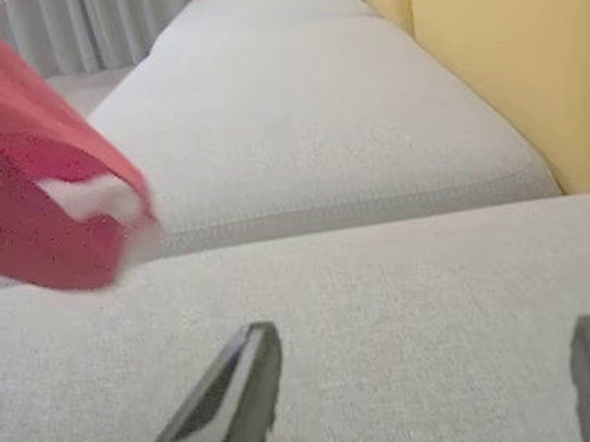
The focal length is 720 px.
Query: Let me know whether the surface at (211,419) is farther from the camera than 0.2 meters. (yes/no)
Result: No
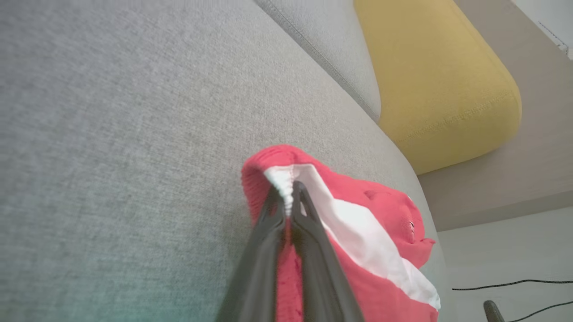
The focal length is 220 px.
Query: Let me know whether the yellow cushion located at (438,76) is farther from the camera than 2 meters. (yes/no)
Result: No
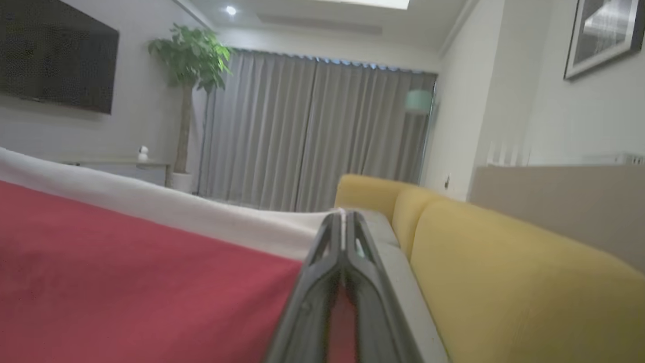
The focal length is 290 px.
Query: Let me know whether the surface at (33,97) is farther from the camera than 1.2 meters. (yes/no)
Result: Yes
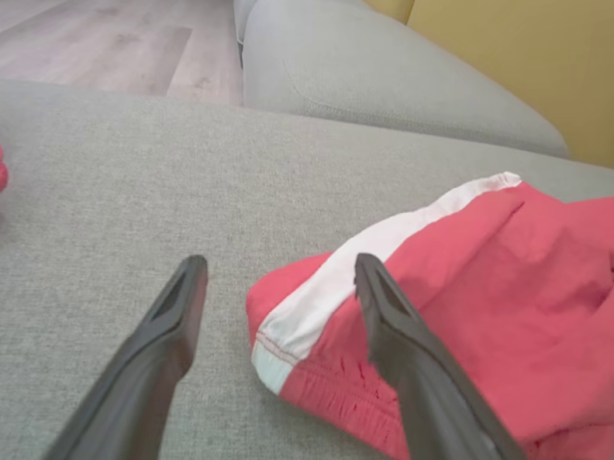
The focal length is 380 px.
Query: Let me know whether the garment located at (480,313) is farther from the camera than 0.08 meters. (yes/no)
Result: Yes
